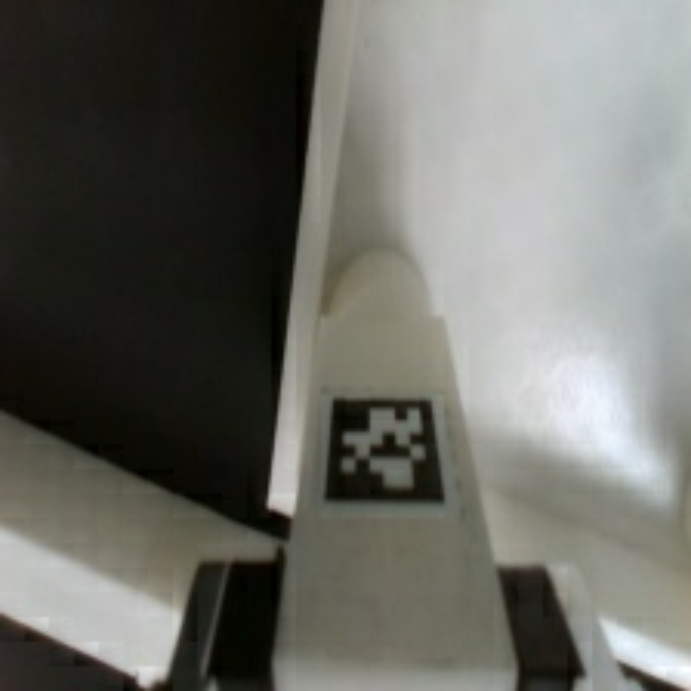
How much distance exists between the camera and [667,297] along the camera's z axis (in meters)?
0.142

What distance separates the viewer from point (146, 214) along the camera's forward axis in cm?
15.5

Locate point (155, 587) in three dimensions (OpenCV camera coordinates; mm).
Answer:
(-62, 44, 155)

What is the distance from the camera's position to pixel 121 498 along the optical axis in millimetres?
170

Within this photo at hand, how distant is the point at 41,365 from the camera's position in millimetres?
171

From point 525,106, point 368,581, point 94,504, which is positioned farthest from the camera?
point 94,504

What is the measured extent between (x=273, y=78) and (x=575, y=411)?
0.357 ft

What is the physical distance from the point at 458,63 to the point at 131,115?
9.7cm

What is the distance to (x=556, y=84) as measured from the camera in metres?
0.133

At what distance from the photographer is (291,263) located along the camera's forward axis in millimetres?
153

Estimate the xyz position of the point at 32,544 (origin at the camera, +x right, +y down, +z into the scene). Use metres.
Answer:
(-0.100, 0.036, 0.154)

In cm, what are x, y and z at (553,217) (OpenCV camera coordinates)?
(5.9, -2.0, 14.1)

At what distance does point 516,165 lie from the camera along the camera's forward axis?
139 millimetres

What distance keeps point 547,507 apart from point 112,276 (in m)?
0.149

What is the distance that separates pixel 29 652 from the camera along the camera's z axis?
20.4 centimetres

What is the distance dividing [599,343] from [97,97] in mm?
158

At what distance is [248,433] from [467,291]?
0.078m

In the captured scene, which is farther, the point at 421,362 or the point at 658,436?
the point at 658,436

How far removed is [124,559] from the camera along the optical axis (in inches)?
6.23

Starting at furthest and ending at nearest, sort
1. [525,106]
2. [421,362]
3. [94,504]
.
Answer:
[94,504] → [525,106] → [421,362]

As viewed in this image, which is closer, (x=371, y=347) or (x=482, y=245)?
(x=371, y=347)

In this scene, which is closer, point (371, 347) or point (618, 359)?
point (371, 347)
